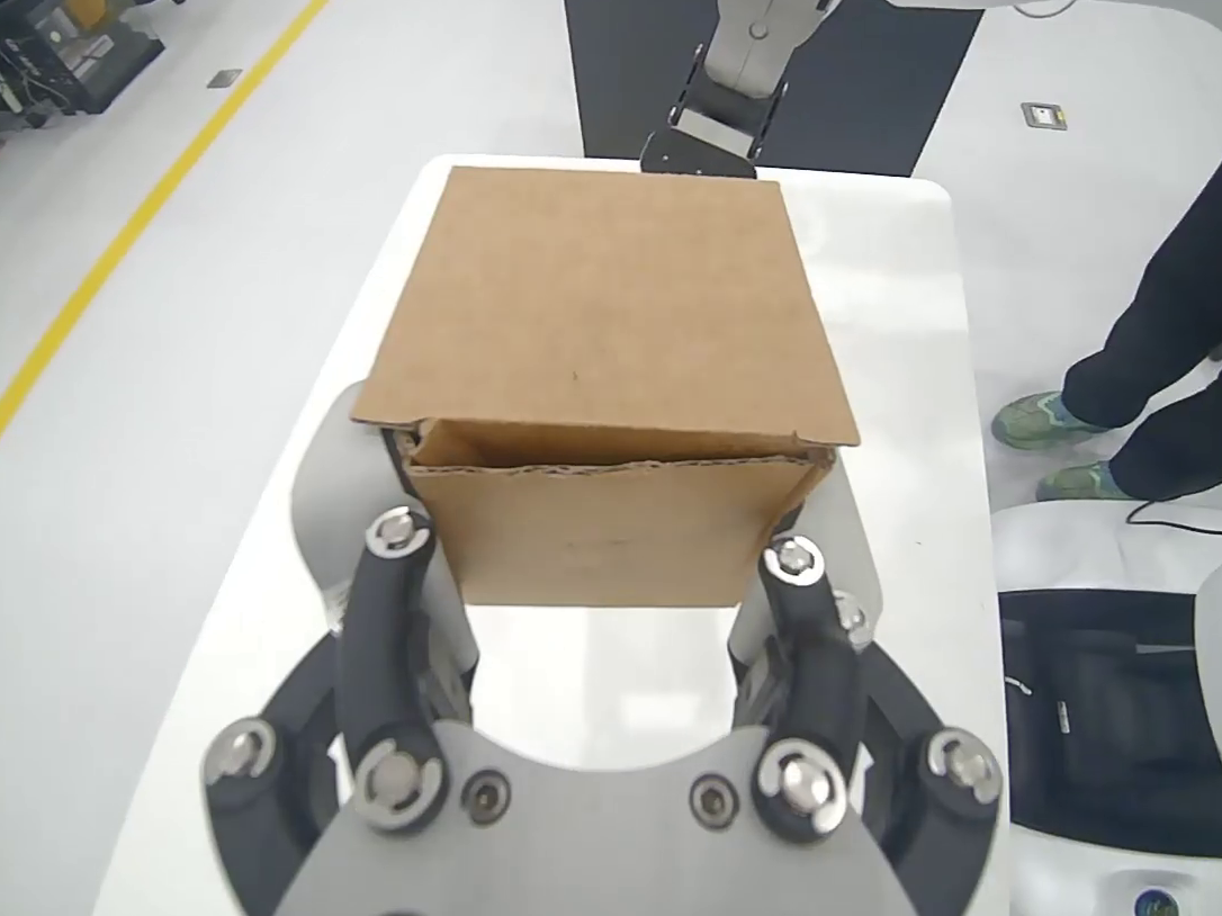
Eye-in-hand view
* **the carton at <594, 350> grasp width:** 8.2 centimetres.
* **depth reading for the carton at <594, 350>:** 9.6 centimetres.
